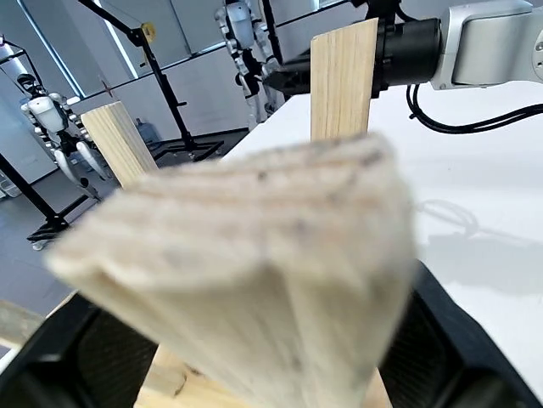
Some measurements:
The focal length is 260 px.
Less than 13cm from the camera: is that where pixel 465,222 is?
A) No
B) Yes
A

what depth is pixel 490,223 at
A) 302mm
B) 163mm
A

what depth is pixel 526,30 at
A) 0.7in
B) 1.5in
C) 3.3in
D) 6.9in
D

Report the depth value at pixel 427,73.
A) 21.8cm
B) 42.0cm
A

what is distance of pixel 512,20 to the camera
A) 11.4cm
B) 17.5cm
B

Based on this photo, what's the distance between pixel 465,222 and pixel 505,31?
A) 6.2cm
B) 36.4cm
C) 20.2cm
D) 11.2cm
C

